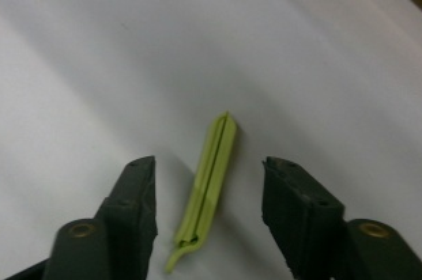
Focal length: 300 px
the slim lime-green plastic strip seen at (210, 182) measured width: 0.011 m
